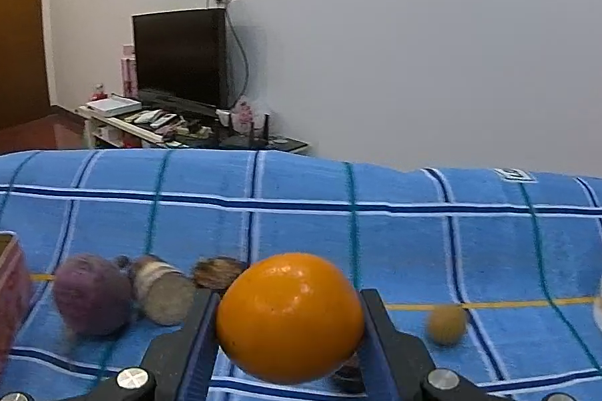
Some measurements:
A grasp on the smaller orange at (291, 317) requires a jaw opening of about 3.5 centimetres.
